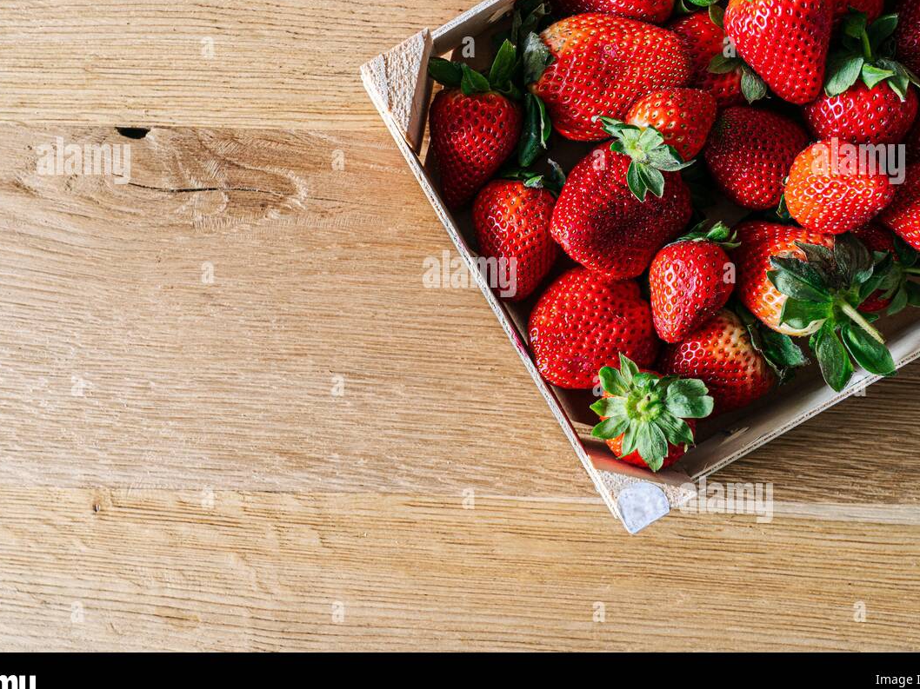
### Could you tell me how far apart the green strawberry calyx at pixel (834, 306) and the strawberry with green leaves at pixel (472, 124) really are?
Around 120 mm.

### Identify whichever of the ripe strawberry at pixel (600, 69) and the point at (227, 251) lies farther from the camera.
The point at (227, 251).

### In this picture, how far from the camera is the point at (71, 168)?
Around 400 mm.

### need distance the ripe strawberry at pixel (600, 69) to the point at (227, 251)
Around 148 mm.

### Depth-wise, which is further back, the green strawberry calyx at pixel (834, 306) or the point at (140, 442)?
The point at (140, 442).

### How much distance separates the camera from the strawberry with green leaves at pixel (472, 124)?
Around 342 mm.

